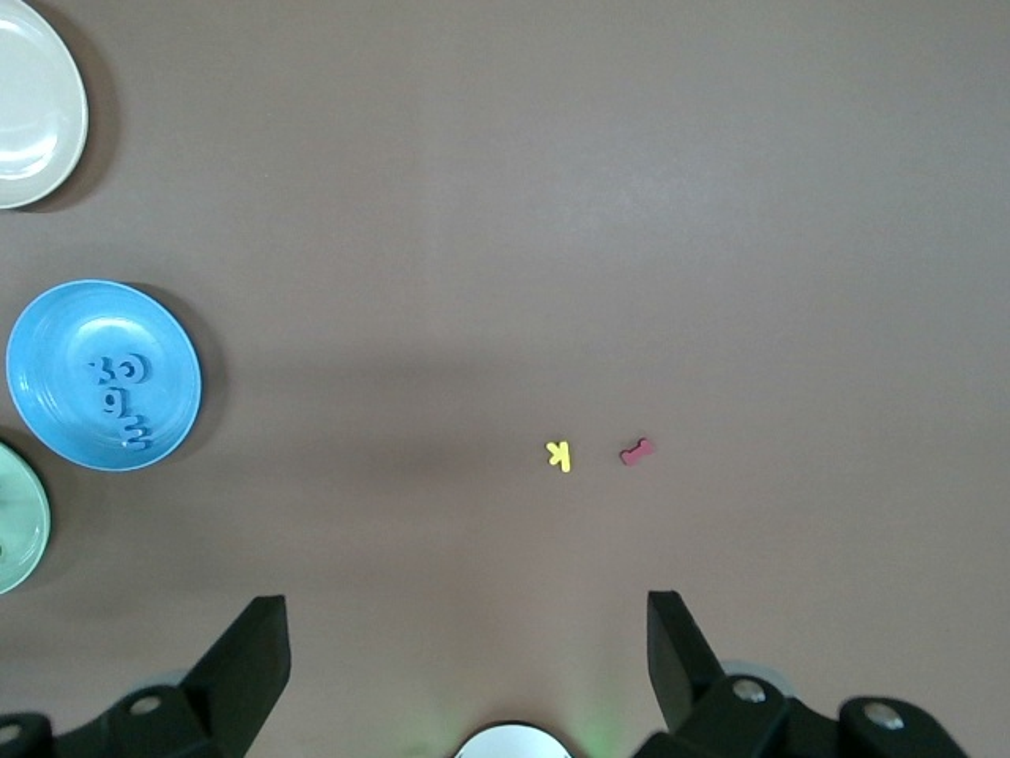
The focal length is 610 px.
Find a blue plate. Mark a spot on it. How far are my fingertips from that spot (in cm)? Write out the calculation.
Where the fingertips would meet: pixel (468, 604), depth ≈ 16.4 cm
Blue plate: pixel (103, 367), depth ≈ 63.0 cm
Ahead = object depth - fingertip depth = 63.0 - 16.4 = 46.6 cm
Right of the fingertips ≈ -41.1 cm
Down from the fingertips ≈ -7.5 cm
Straight-line distance = √(ahead² + right² + down²) = √(46.6² + (-41.1)² + (-7.5)²) = 62.6 cm
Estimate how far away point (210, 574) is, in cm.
68.5
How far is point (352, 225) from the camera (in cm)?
60.9
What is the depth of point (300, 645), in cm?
70.1
